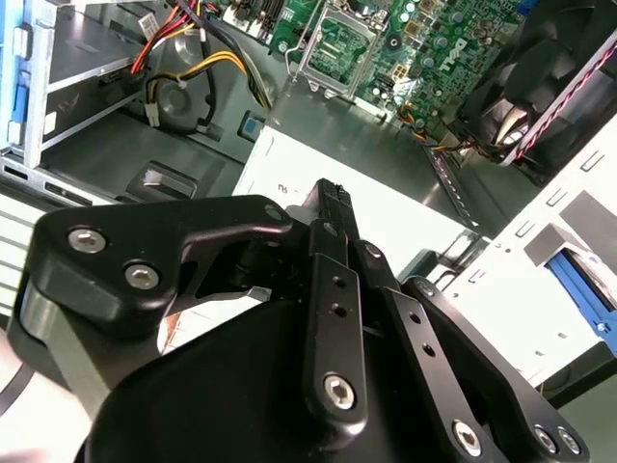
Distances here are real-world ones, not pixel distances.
What is the direct line distance between pixel (368, 13) and pixel (186, 170)?
187 millimetres

please estimate depth for pixel (576, 91)
174 millimetres

Could you estimate how far pixel (186, 170) is from the camera?
316 millimetres

Is pixel (47, 439) nearer the camera than pixel (22, 164), or is it the reverse?
Pixel (22, 164)

How far does pixel (148, 130) lie from the point of view of this shot?
339 millimetres

How far does the camera sit from pixel (368, 13)?
284 millimetres

